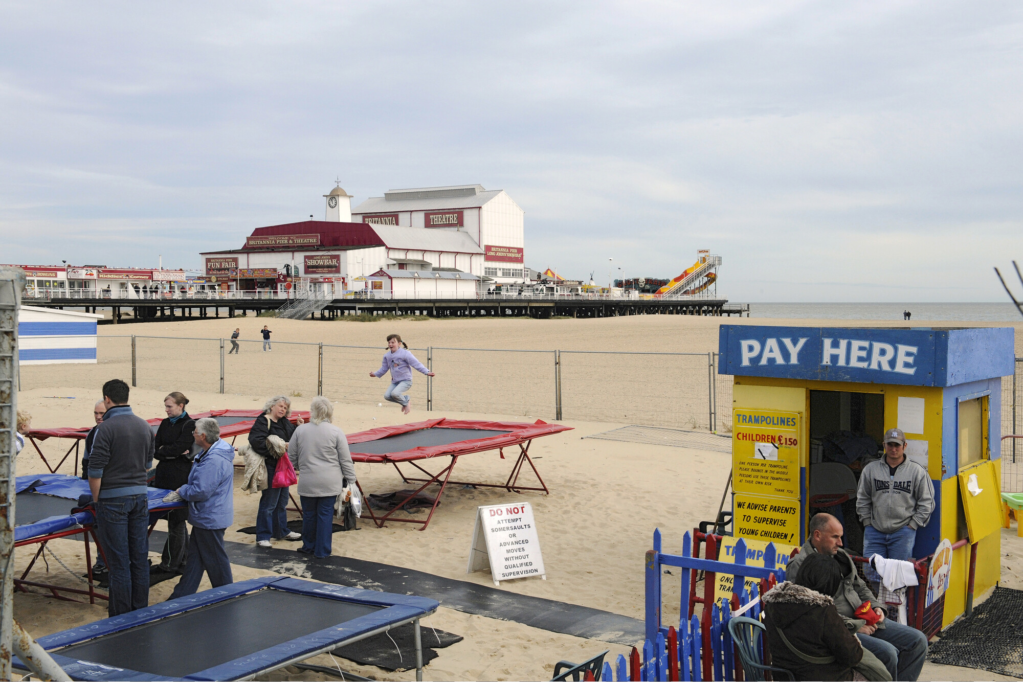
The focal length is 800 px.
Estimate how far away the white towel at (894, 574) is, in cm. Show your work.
Edges: (872, 566), (913, 566)
Actual size ≈ 29.2 cm
Size in pixels = 913 − 872 = 41 px
Distance from the camera = focal length × actual size / size in pixels = 800 × 29.2 / 41 = 569.8 cm
